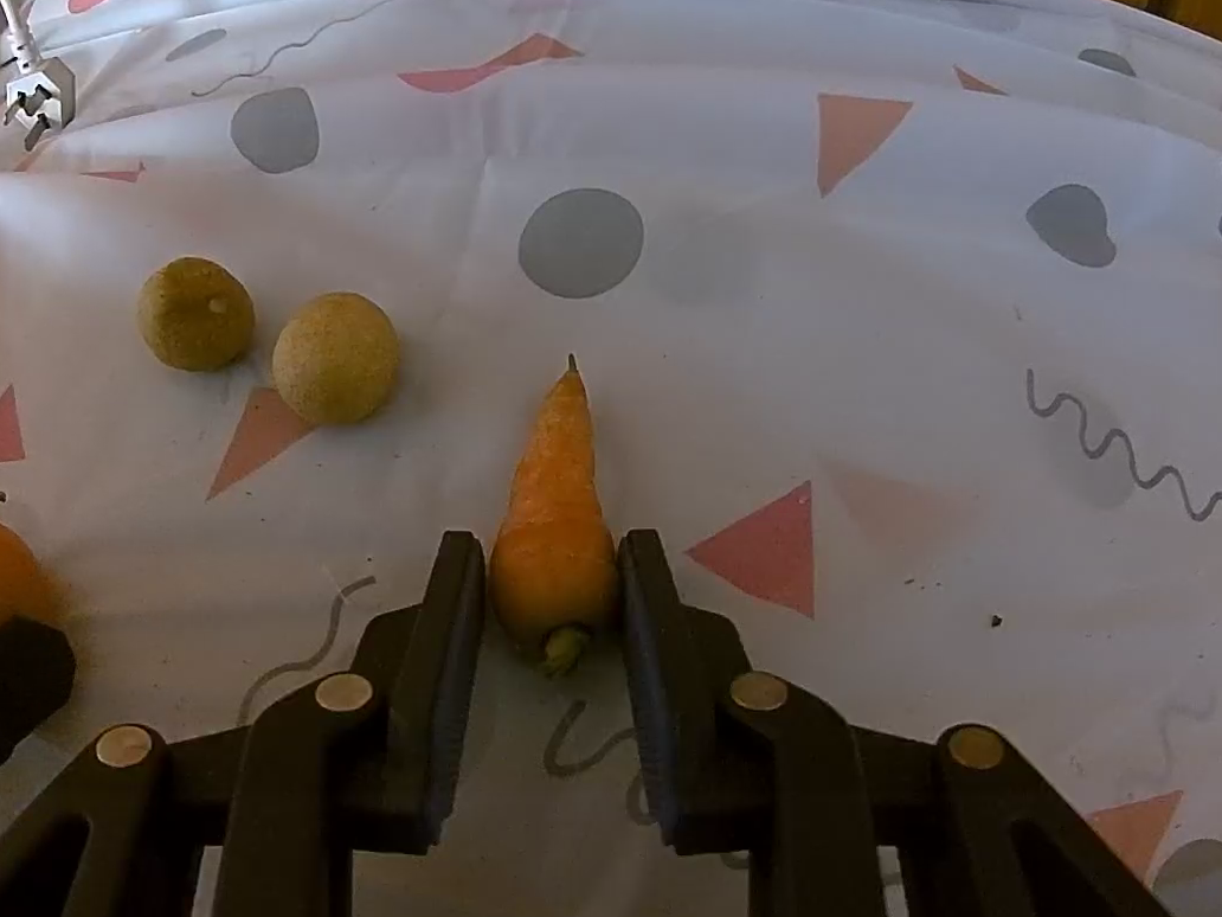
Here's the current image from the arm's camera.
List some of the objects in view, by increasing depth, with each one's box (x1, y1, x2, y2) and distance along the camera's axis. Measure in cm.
1. brown round fruit: [271, 293, 399, 425], 13.6 cm
2. brown round fruit: [136, 257, 256, 371], 14.6 cm

